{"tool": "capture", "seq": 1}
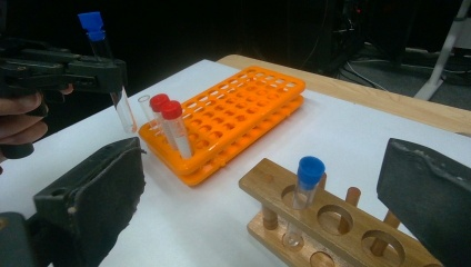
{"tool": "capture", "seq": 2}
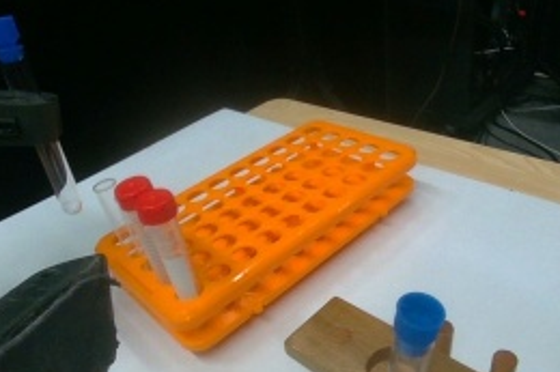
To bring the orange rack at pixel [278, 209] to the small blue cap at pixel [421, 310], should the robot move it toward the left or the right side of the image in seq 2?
Right.
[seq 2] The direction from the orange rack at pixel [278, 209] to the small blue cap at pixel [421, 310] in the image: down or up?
Down.
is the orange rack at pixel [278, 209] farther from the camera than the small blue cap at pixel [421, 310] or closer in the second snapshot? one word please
Farther.
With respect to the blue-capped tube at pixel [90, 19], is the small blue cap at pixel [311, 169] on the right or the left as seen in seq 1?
Right.
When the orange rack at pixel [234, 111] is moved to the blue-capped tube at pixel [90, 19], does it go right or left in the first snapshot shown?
Left.
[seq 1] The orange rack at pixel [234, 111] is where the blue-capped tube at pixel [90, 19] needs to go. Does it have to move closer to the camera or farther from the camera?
Farther.
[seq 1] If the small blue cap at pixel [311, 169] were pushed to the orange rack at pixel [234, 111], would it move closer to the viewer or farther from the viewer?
Farther.
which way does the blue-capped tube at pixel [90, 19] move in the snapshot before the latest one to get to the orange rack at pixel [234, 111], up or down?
Down.
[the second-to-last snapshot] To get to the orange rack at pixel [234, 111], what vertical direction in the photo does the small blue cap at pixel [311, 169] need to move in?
Up.
